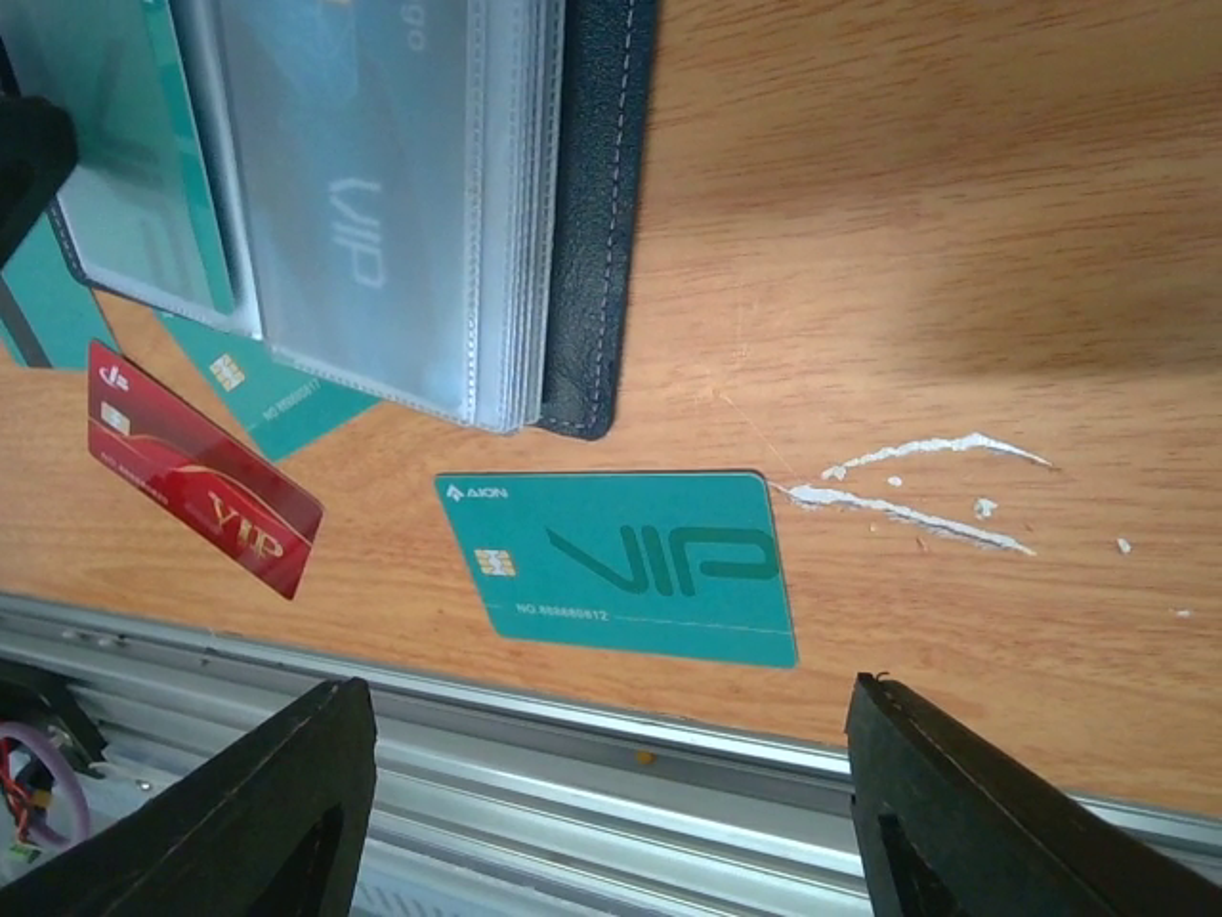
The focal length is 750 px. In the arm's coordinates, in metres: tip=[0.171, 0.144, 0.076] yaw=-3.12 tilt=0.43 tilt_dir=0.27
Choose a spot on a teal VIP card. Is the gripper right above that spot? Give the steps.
Teal VIP card: at (659, 564)
Going straight down, the gripper lands at: (752, 455)
Gap right in the image ≈ -0.019 m
Gap up in the image ≈ -0.034 m
Image right, in the arm's axes = (cos(yaw), sin(yaw)) = (cos(-3.12), sin(-3.12)) = (-1.000, -0.022)
Image up, in the arm's axes = (-sin(yaw), cos(yaw)) = (0.022, -1.000)
Move = gap right · image right + gap up · image up = -0.019 · (-1.000, -0.022) + (-0.034) · (0.022, -1.000) = (0.018, 0.034) m
Target = tip + move = (0.171, 0.144) + (0.018, 0.034) = (0.189, 0.178) m
Distance to move = √(0.018² + 0.034²) = 0.038 m
Lined up (within 0.02 m)? 0.038 ≥ 0.02, so no
